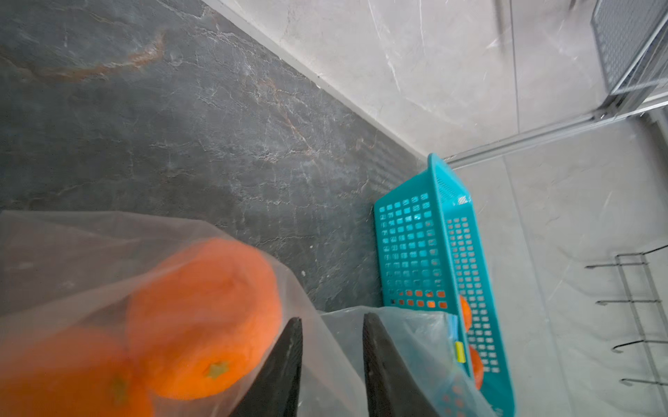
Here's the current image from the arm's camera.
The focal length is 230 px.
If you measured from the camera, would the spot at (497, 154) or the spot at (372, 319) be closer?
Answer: spot at (372, 319)
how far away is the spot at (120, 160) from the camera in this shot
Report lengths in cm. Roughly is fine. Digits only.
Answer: 14
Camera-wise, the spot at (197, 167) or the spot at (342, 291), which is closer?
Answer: spot at (197, 167)
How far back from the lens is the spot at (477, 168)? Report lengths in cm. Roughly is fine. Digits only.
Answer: 75
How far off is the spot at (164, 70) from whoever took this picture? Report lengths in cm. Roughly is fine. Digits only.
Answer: 17
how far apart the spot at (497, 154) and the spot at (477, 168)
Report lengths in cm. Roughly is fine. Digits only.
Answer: 6
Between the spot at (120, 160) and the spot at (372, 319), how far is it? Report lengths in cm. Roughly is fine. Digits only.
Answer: 16
